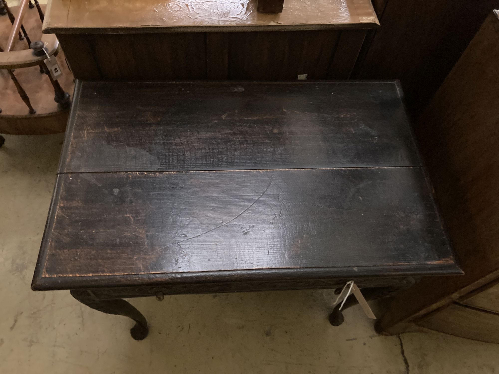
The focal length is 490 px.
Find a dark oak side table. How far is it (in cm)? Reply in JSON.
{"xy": [238, 195], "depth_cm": 98.5}
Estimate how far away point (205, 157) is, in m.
1.025
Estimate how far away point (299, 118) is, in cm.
108.9
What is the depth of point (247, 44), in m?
1.090
